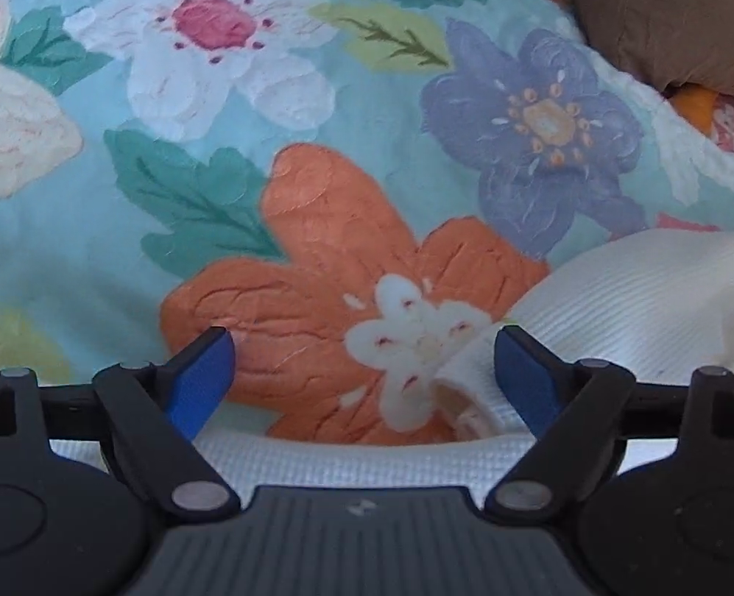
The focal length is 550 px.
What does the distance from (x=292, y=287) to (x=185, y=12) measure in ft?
0.496

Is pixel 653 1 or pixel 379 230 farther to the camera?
pixel 653 1

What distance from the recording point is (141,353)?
15.7 cm

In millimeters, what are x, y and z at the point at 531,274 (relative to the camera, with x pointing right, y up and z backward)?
(69, 9, -222)

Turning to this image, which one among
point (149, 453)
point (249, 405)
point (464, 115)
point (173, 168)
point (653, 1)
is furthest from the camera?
point (653, 1)

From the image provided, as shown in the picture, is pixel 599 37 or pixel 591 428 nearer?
pixel 591 428

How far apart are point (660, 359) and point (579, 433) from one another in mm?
103

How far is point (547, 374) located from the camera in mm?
110

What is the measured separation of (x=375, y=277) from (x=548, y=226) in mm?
92

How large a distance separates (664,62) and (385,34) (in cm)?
21.4

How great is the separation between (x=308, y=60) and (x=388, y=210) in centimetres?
8.5

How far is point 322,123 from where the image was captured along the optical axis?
0.223 m

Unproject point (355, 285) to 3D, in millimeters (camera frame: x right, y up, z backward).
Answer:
(-4, 4, -193)

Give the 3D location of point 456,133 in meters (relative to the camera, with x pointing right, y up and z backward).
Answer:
(0.042, 0.076, -0.245)

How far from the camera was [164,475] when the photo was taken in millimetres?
68

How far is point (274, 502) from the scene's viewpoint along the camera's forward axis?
65mm

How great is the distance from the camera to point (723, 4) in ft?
0.925

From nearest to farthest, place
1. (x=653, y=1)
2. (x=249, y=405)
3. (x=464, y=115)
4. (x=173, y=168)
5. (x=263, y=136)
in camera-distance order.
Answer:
(x=249, y=405) < (x=173, y=168) < (x=263, y=136) < (x=464, y=115) < (x=653, y=1)

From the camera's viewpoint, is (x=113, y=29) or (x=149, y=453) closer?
(x=149, y=453)

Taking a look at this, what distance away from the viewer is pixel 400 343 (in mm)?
185

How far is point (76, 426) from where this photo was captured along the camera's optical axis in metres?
0.088

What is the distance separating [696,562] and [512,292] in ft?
0.551

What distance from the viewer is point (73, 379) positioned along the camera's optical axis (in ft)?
0.485
